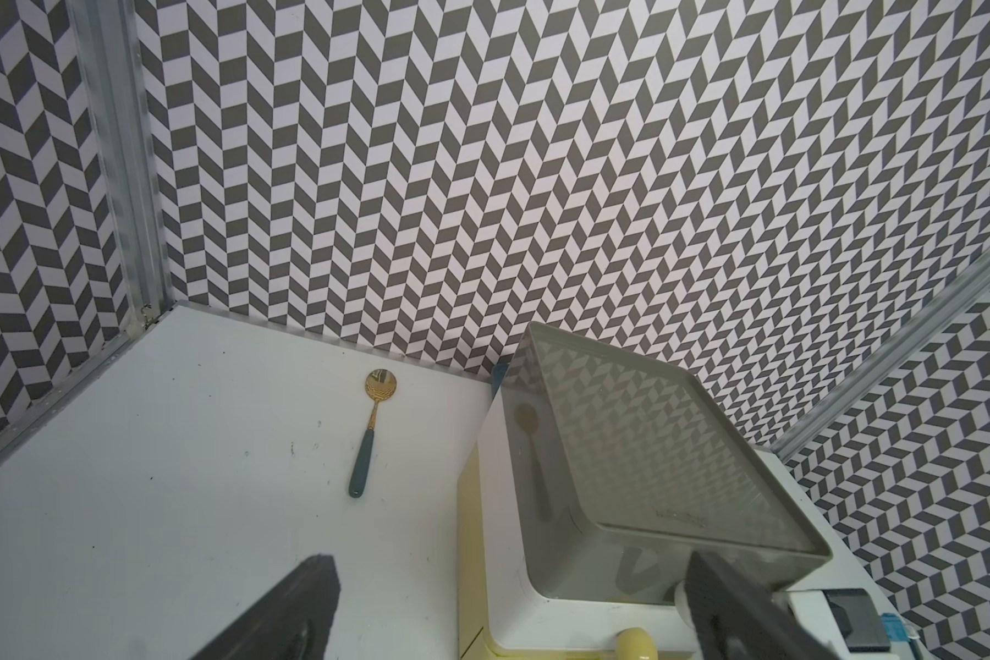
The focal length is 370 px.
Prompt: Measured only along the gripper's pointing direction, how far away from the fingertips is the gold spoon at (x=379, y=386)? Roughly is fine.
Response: Looking down the gripper's axis, the fingertips are behind the gold spoon at (x=379, y=386) by 37 cm.

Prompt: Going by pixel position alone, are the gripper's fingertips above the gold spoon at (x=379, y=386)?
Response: No.

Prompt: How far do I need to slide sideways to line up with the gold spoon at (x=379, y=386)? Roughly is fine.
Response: The left/right gap between the gripper fingers and the gold spoon at (x=379, y=386) measures 16 cm to the left.

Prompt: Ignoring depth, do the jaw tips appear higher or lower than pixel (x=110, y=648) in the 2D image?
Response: In the 2D image, the jaw tips appear higher than pixel (x=110, y=648).

